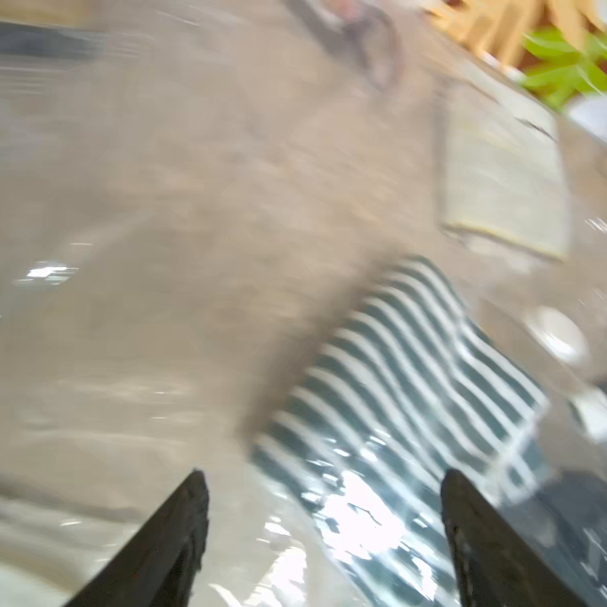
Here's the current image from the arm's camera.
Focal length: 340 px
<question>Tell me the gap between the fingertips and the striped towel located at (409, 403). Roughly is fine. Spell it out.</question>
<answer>fourteen centimetres</answer>
